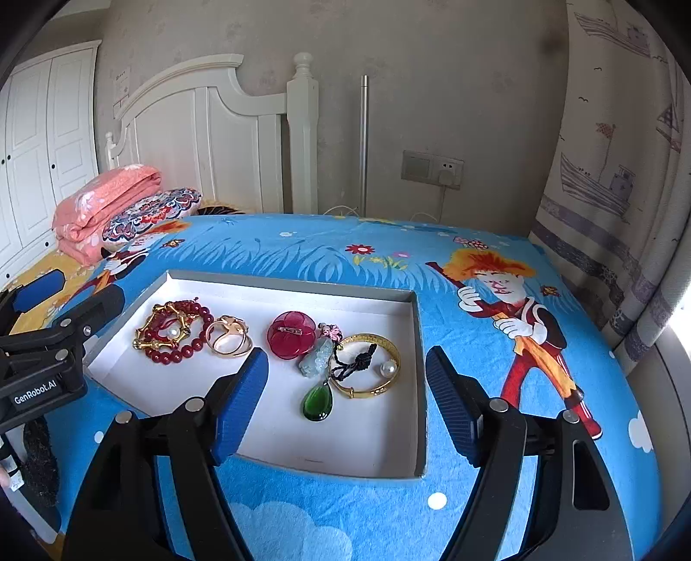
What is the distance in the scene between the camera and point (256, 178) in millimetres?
823

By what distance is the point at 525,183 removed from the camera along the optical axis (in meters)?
0.591

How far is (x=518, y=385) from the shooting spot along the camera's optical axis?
7.41 inches

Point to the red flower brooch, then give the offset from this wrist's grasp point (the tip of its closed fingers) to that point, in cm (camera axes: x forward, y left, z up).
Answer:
(290, 333), offset (8.0, 4.7, -0.3)

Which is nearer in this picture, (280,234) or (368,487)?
(368,487)

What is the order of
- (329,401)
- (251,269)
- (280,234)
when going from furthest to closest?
(280,234)
(251,269)
(329,401)

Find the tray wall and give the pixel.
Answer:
(421, 380)

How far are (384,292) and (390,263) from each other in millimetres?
112

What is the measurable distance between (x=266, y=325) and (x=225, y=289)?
70mm

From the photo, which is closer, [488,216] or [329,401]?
[329,401]

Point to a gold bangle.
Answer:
(367, 367)

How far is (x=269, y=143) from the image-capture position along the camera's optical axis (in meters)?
0.740

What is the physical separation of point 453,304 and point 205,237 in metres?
0.397

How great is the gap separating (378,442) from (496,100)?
2.587 feet

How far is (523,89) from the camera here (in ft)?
1.469

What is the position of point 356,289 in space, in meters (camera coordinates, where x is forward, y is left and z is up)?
(0.252, -0.009, -0.004)

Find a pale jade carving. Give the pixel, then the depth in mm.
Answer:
(318, 357), 199 mm

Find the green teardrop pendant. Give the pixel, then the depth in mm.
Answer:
[318,402], 175 mm

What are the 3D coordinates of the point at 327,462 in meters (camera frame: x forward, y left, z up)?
(0.144, 0.013, -0.114)

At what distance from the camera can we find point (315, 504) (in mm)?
120

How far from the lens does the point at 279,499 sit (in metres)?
0.121

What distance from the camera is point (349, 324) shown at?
248 mm
